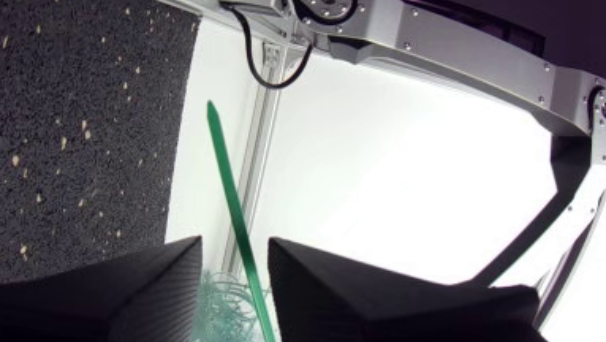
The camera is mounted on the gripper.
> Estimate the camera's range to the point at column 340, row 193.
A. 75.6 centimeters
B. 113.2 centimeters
A
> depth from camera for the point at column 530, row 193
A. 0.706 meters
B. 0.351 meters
A
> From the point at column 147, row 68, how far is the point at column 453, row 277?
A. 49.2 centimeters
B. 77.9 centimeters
B
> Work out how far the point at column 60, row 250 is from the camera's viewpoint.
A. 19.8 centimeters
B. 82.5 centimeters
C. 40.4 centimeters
A
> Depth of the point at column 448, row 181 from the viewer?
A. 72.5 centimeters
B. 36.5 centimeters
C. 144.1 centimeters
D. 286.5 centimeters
A
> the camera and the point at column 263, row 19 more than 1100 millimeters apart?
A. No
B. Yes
A
